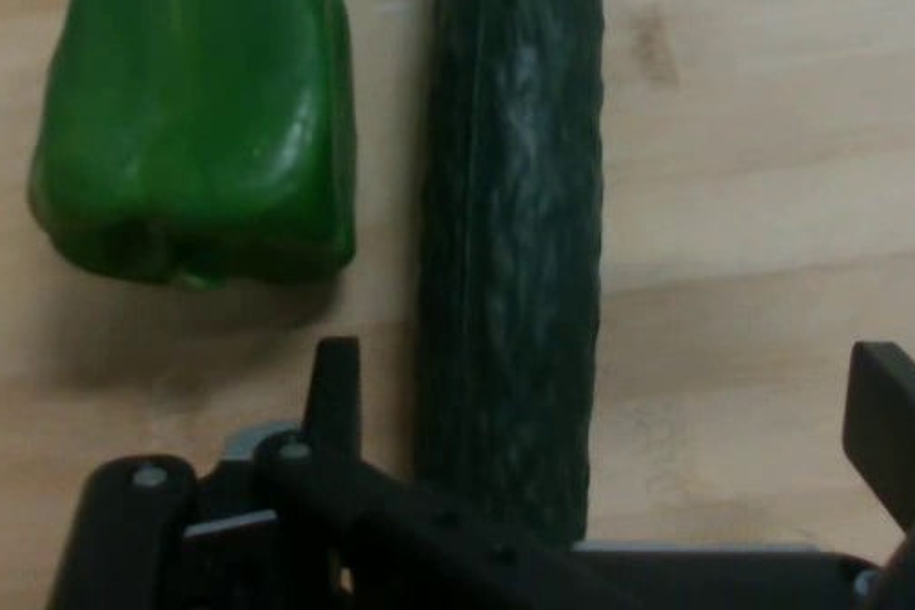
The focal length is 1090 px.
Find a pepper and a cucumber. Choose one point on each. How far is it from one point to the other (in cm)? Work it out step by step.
Pepper: at (195, 93), depth: about 21.0 cm
Cucumber: at (514, 175), depth: about 23.0 cm
Gap in the image plane: about 6.5 cm
Depth gap = 23.0 - 21.0 = 2.0 cm
Distance = sqrt(gap in the image plane^2 + depth gap^2) = sqrt(6.5^2 + 2.0^2) = 6.8 cm
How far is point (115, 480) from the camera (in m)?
0.119
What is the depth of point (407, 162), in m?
0.264
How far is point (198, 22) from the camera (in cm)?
21.4
